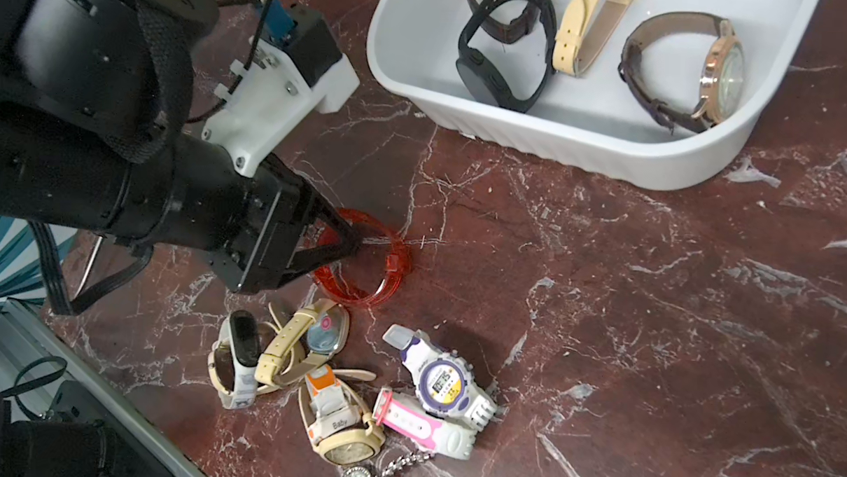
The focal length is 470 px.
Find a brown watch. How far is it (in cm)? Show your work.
Pixel: (726, 66)
Endpoints: (619, 67), (743, 75)
Size in pixels = √((743 - 619)² + (75 - 67)²) = 124 px
Actual size ≈ 6.6 cm
Distance = focal length × actual size / size in pixels = 470 × 6.6 / 124 = 25.0 cm
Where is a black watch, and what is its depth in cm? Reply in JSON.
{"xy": [479, 72], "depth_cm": 29.4}
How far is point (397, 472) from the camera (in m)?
0.300
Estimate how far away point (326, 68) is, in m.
0.244
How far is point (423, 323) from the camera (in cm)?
31.9
